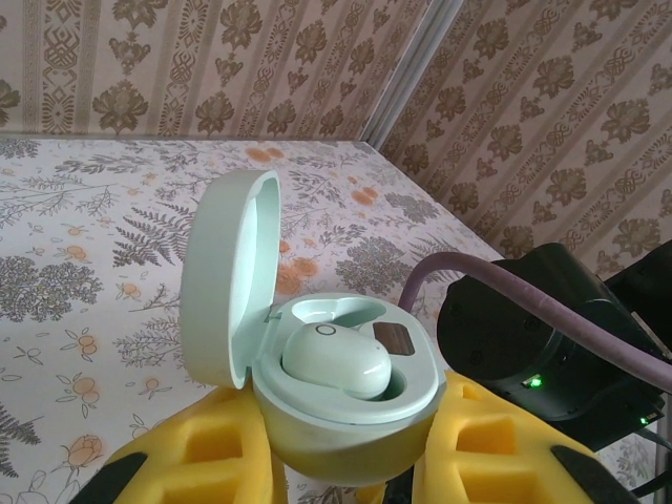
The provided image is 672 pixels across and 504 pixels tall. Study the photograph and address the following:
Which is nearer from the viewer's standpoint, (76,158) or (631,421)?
(631,421)

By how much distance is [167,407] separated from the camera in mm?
291

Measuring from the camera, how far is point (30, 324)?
0.291m

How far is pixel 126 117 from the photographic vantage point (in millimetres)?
534

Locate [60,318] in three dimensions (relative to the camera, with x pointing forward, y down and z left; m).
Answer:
(0.304, 0.049, 0.209)

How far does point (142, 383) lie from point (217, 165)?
0.344 metres

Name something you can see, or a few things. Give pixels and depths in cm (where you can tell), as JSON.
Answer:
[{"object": "black arm housing", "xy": [546, 327]}, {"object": "purple cable", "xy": [454, 261]}, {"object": "lid", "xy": [229, 285], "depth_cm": 6.1}, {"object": "seated earbud", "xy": [334, 360], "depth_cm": 7.4}, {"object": "charging case", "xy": [352, 415], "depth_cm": 6.6}]

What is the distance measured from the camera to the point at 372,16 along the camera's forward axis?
2.337 ft

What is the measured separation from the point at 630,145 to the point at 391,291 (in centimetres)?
49.3

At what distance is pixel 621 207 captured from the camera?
691 millimetres

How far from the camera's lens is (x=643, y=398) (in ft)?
0.620

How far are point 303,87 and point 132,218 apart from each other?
425 millimetres

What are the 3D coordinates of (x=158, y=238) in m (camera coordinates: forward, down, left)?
(0.410, -0.014, 0.183)

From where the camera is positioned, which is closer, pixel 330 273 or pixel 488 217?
pixel 330 273

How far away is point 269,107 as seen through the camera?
69.7 cm

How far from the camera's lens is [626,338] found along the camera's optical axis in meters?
0.163

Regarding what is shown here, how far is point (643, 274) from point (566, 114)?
0.620m

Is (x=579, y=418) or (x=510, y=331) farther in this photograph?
(x=579, y=418)
